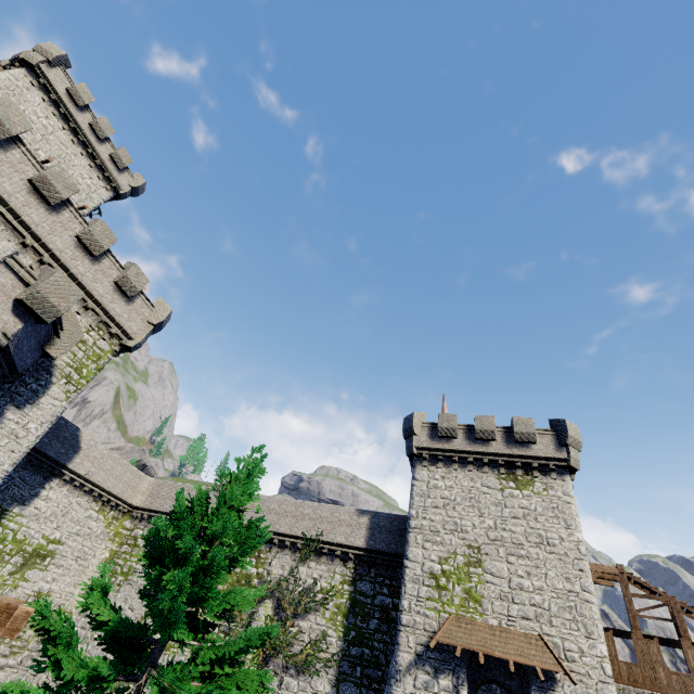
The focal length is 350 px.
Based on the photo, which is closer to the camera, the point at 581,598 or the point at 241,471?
the point at 241,471

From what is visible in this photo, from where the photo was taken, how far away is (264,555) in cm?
2597

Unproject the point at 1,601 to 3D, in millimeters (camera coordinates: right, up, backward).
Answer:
(-4798, -3532, -4820)

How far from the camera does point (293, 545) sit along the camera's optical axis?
2594 cm

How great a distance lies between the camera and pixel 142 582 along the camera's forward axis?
26.8 metres

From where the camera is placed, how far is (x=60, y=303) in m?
14.5

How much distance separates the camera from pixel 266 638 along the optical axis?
684 cm

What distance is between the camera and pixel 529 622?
17.6 meters

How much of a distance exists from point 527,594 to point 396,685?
26.6 feet

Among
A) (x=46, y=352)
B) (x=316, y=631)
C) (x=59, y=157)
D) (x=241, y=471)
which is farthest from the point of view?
(x=59, y=157)

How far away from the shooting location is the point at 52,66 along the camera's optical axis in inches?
1086

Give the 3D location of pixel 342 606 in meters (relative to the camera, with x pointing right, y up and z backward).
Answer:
(-0.32, -16.89, -22.56)

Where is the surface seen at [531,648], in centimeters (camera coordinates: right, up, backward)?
(889, -1452, -1669)

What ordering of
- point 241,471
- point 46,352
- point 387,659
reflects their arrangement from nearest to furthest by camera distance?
point 241,471, point 46,352, point 387,659

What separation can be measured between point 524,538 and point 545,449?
19.3ft

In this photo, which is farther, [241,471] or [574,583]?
[574,583]

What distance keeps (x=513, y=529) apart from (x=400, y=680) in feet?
32.2

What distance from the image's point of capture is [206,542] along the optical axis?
7918 mm

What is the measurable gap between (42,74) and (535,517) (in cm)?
4747

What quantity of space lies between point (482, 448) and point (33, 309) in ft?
84.0

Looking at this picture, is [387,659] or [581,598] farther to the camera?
[387,659]

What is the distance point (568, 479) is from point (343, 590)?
53.6 ft

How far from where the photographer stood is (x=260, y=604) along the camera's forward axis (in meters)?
23.7
